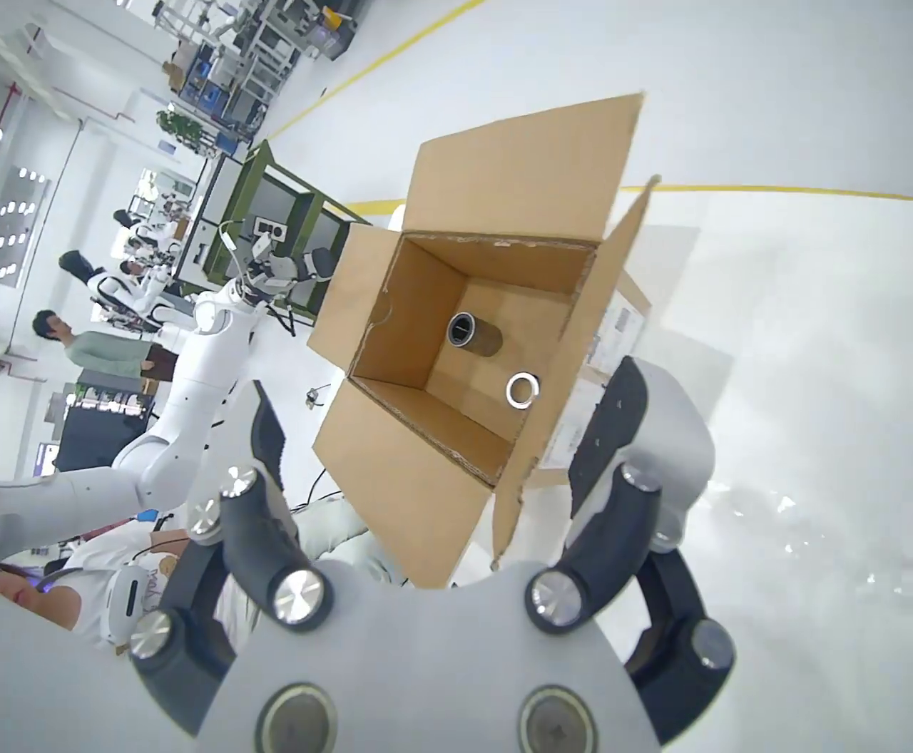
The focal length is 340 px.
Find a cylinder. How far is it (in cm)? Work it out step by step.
Location: (476, 335)
Endpoints: (449, 323), (499, 348)
Apparent span = √((499 − 449)² + (348 − 323)²) = 56 px
Real span ≈ 8.6 cm
Distance = focal length × real span ÷ apparent span = 340 × 8.6 ÷ 56 = 52.2 cm
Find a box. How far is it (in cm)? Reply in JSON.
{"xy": [400, 308], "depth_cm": 53.2}
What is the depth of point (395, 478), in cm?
38.6
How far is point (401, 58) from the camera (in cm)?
255.5
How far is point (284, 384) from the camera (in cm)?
258.0
